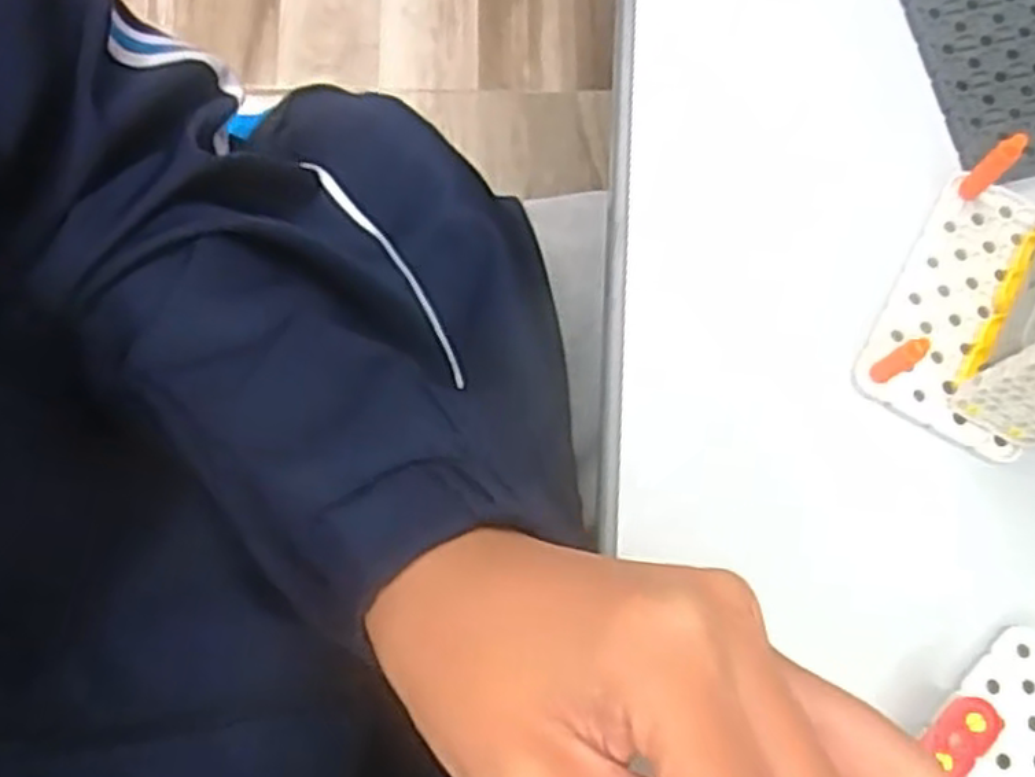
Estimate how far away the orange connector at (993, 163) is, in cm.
26.6
